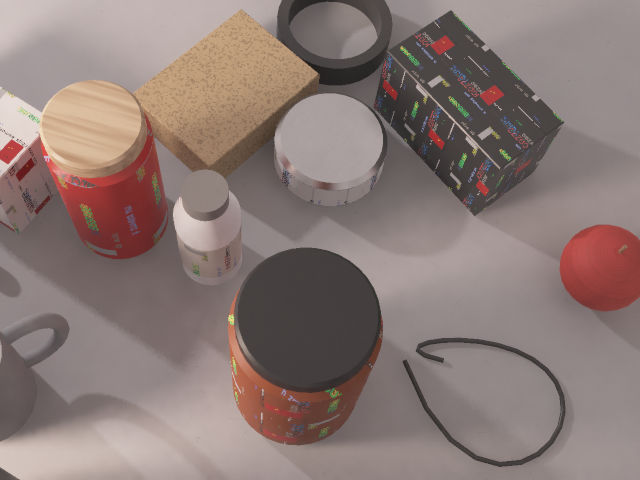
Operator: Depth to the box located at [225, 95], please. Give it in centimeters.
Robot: 66.0 cm.
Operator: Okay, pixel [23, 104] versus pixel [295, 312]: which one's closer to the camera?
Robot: Pixel [295, 312].
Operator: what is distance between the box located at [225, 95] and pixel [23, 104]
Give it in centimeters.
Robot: 14.6 cm.
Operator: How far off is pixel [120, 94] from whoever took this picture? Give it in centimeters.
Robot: 53.5 cm.
